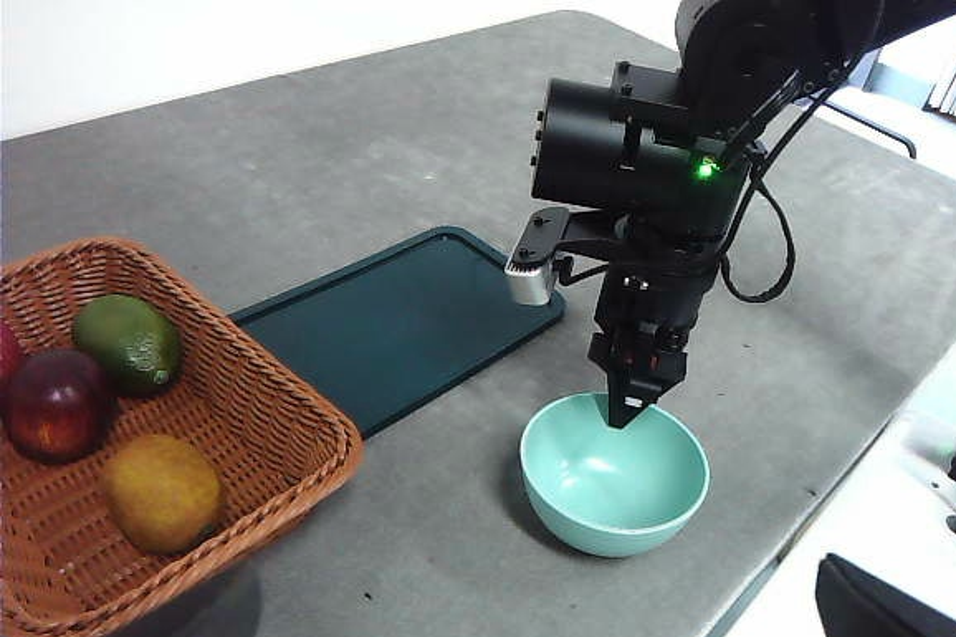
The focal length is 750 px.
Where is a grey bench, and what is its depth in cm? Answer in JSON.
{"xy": [415, 149], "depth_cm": 82.4}
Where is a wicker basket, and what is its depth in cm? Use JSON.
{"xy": [250, 416], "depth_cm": 48.7}
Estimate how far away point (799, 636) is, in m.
0.46
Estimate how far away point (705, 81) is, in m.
0.35
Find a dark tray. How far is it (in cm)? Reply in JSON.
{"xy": [399, 323], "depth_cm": 61.2}
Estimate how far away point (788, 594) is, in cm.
47.9
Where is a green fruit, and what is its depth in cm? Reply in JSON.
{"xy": [126, 343], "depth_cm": 48.1}
